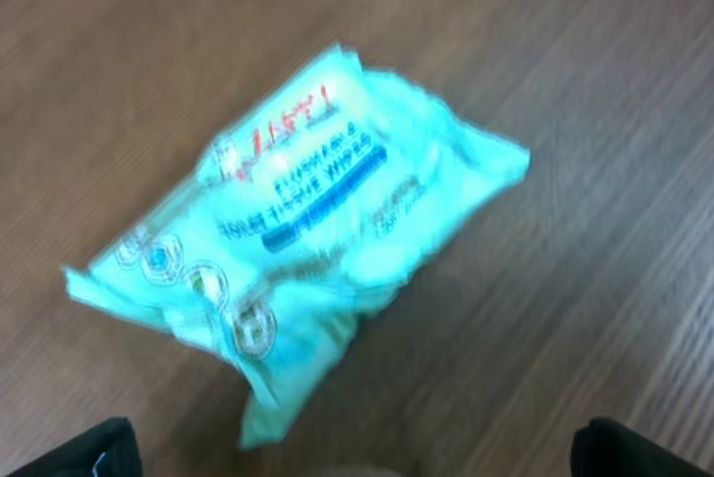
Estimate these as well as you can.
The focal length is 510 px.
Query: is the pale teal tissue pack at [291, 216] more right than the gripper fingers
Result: No
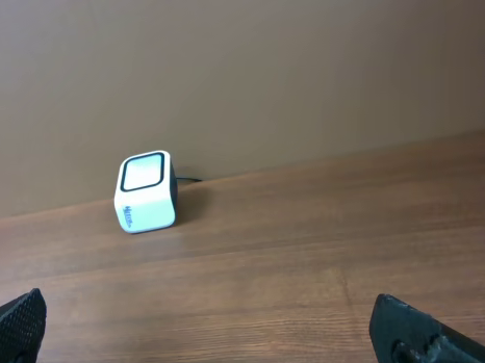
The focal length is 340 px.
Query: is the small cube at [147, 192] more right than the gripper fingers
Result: No
